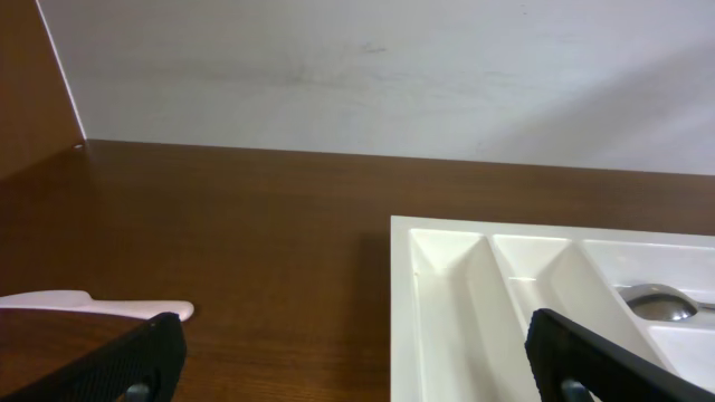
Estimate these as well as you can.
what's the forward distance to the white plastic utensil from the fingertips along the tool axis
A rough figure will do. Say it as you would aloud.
eighteen centimetres

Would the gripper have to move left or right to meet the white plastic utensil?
left

